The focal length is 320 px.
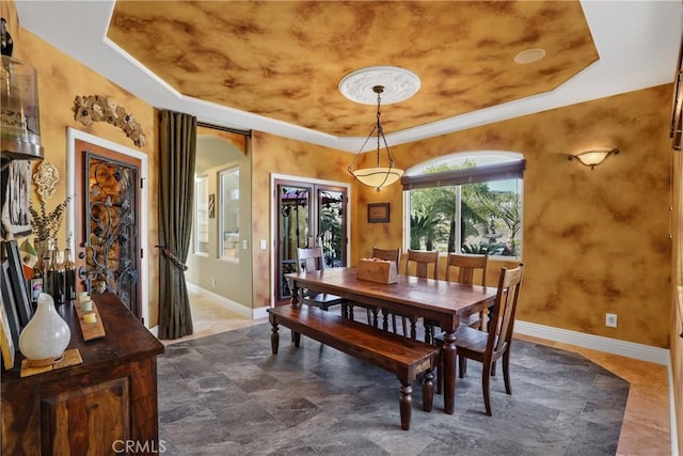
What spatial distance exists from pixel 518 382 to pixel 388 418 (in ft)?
4.20

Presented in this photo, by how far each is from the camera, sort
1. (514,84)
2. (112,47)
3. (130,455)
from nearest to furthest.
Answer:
(130,455) → (112,47) → (514,84)

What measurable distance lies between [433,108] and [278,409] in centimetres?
362

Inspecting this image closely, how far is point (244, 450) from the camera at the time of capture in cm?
196

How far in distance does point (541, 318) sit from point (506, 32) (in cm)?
319

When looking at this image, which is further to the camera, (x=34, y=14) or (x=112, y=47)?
(x=112, y=47)

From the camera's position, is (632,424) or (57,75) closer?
(632,424)

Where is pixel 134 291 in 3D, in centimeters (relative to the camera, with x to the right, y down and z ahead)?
(-229, 70, 355)

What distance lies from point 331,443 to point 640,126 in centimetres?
410

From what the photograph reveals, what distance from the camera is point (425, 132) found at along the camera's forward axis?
4852 mm

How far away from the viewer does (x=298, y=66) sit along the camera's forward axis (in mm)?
2963

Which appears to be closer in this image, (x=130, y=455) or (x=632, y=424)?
(x=130, y=455)

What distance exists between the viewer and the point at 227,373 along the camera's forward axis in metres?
2.96

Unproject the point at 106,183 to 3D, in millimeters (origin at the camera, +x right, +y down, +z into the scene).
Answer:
(-2340, -446, 3193)

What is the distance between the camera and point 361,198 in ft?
20.2

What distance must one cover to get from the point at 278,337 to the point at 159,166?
2.49 meters

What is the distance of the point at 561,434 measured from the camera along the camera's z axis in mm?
2098

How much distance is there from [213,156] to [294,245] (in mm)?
2225

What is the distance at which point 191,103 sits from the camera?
367cm

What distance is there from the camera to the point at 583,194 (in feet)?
11.8

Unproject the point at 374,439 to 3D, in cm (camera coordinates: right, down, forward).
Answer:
(21, 135, 205)

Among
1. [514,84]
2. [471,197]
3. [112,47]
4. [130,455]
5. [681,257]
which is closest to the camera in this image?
[130,455]

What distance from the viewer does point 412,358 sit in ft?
7.18
